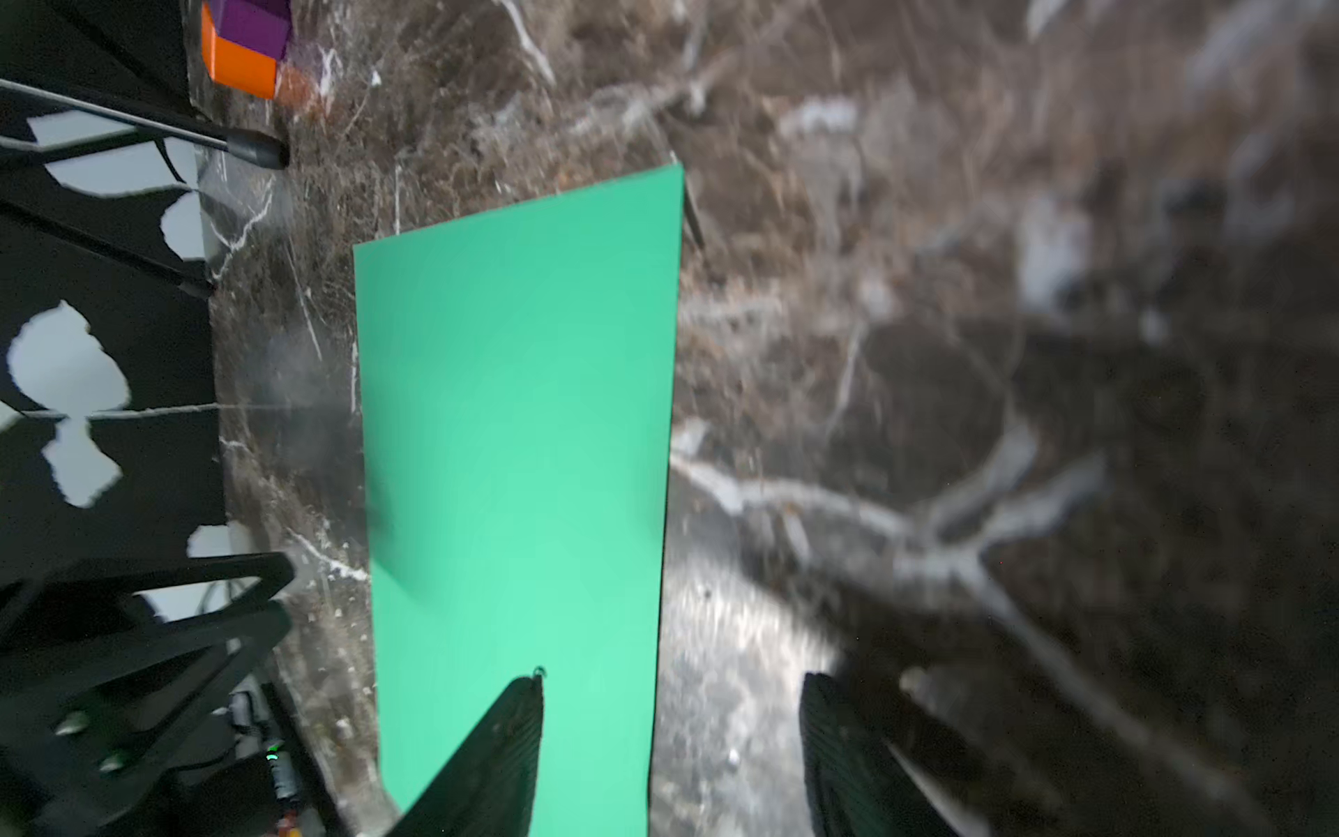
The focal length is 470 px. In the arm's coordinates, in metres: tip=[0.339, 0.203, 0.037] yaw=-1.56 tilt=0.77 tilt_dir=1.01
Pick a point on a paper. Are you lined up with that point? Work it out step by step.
Paper: at (515, 434)
Where the gripper would land if it went straight down: (729, 646)
Error right in the picture ~ -0.086 m
Error up in the picture ~ 0.043 m
Picture right, in the arm's axes = (cos(yaw), sin(yaw)) = (cos(-1.56), sin(-1.56)) = (0.011, -1.000)
Picture up, in the arm's axes = (-sin(yaw), cos(yaw)) = (1.000, 0.011)
Move = error right * picture right + error up * picture up = -0.086 * (0.011, -1.000) + 0.043 * (1.000, 0.011) = (0.042, 0.086) m
Goal = tip + move = (0.339, 0.203) + (0.042, 0.086) = (0.381, 0.289) m
Length of the move = sqrt(0.042**2 + 0.086**2) = 0.096 m
Lined up (within 0.02 m)? 0.096 >= 0.02, so no
